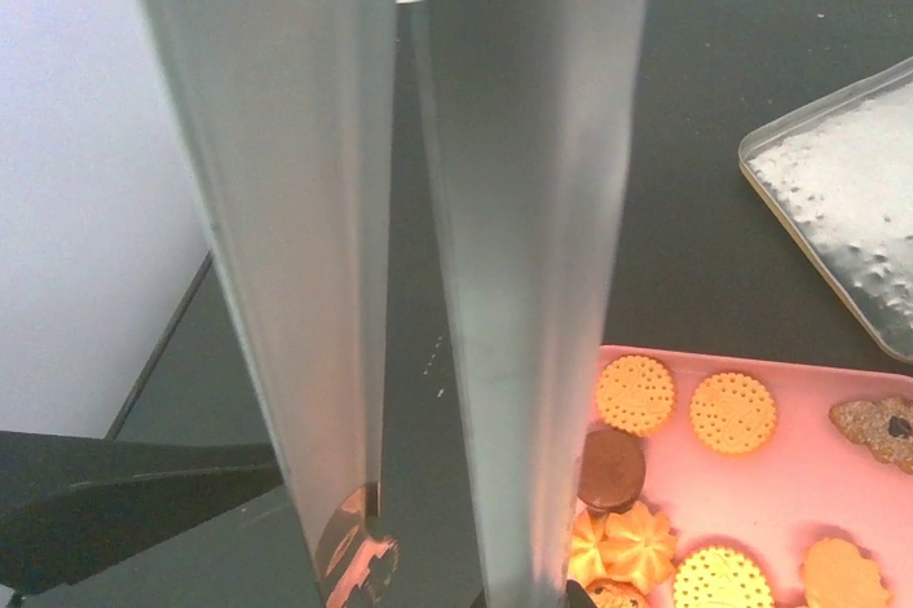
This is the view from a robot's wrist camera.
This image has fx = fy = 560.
- narrower than 2 centimeters, the dark brown cookie at pixel 614,465?
- No.
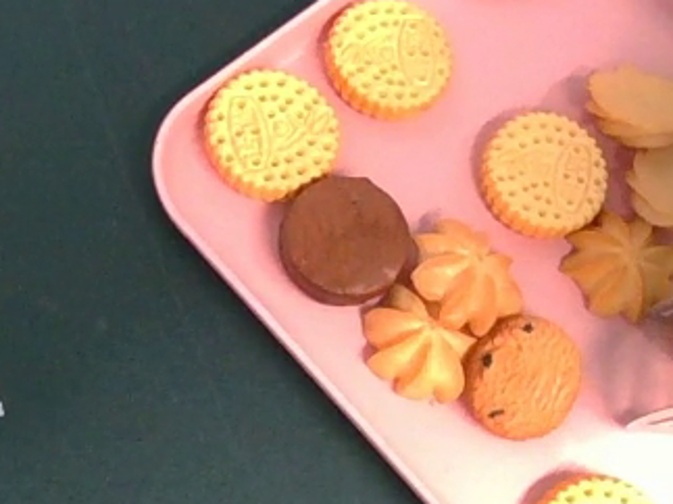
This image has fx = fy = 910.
- narrower than 7 centimeters, the brown cookie at pixel 526,363?
- Yes.
